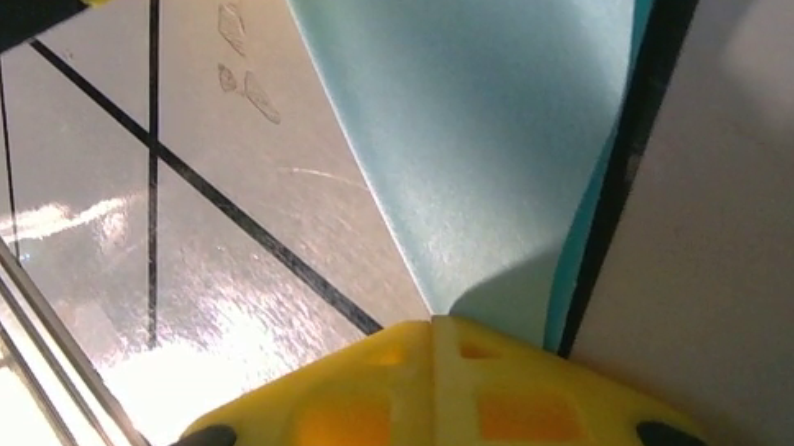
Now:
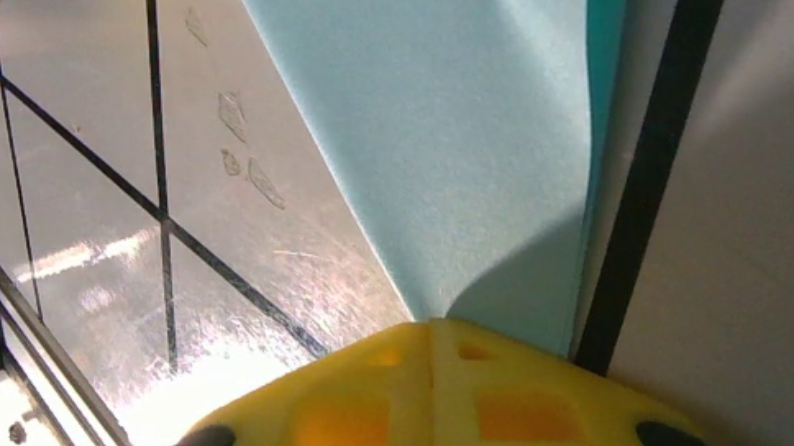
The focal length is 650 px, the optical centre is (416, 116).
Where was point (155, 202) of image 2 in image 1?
[145, 127]
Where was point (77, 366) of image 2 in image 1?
[56, 312]
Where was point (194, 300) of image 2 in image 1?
[178, 228]
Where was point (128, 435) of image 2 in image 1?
[101, 377]
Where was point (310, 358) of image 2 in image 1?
[295, 280]
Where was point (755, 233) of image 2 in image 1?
[761, 112]
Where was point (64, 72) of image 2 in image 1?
out of view
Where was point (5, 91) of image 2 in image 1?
out of view
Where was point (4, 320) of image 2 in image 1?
out of view
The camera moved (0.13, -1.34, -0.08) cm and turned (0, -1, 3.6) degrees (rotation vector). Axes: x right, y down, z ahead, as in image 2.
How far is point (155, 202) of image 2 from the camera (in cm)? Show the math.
Match in image 1: (145, 127)
Lens distortion: small
Without the rotation = (145, 127) rotated by (0, 1, -3.6) degrees = (159, 143)
Parallax in y = 143 − 202 = -59 px
Pixels from centre = 143 − 116 = 27 px
Depth = (focal length × move down − pixels from centre × move ahead) / parallax = (650 × (-1.34) − 27 × (-0.08)) / (-59) = (-871 − (-2.16)) / (-59) = -868.84 / (-59) = 14.7 cm
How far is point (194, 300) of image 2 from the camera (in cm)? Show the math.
Match in image 1: (178, 228)
Lens distortion: small
Without the rotation = (178, 228) rotated by (0, 1, -3.6) degrees = (198, 242)
Parallax in y = 242 − 300 = -58 px
Pixels from centre = 242 − 116 = 126 px
Depth = (focal length × move down − pixels from centre × move ahead) / parallax = (650 × (-1.34) − 126 × (-0.08)) / (-58) = (-871 − (-10.08)) / (-58) = -860.92 / (-58) = 14.8 cm
